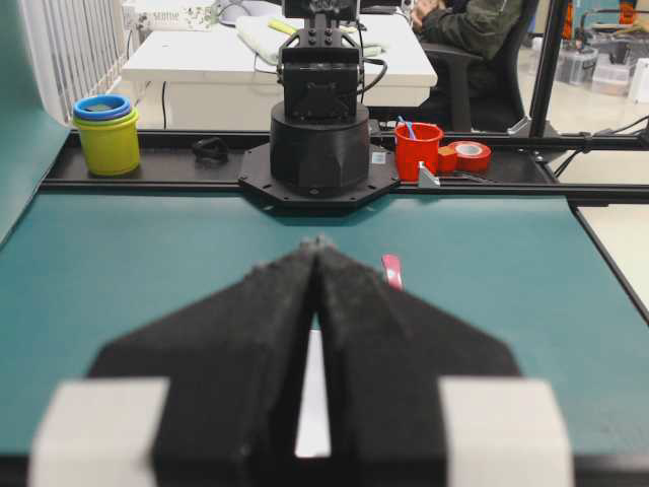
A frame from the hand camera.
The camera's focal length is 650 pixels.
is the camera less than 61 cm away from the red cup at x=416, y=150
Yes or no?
no
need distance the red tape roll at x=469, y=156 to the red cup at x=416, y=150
7.8 cm
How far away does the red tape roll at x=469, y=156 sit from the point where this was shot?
82.4 cm
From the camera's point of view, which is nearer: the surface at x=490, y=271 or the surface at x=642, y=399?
the surface at x=642, y=399
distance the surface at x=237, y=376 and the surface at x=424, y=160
75.8 cm
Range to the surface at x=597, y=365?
54.9 cm
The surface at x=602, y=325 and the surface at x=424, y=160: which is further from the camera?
the surface at x=424, y=160
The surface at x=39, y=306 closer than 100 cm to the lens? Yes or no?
yes
